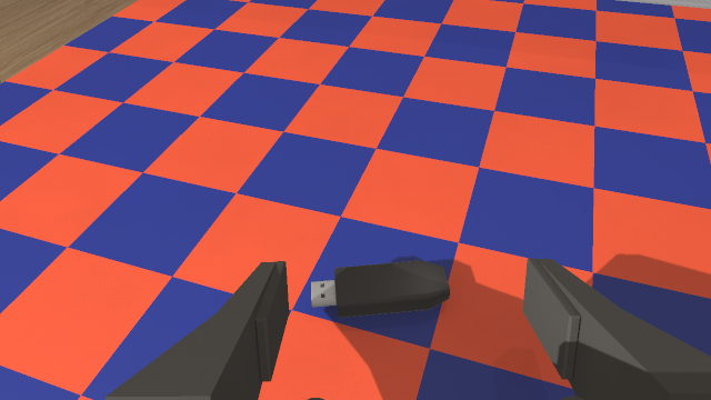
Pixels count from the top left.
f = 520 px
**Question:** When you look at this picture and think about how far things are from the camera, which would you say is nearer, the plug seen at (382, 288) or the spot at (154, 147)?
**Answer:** The plug seen at (382, 288)

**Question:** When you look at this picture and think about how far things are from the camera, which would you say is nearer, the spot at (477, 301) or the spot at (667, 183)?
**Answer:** The spot at (477, 301)

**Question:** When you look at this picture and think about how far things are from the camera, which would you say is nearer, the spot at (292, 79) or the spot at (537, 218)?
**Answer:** The spot at (537, 218)

